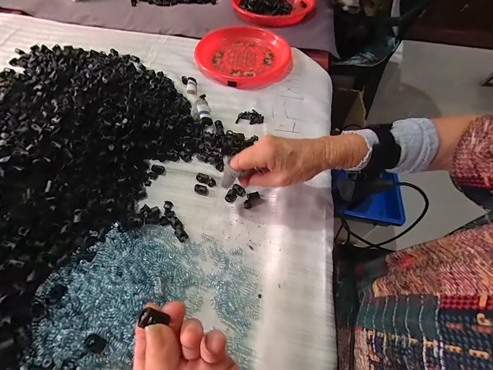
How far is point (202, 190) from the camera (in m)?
0.37
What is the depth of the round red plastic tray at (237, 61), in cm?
53.5
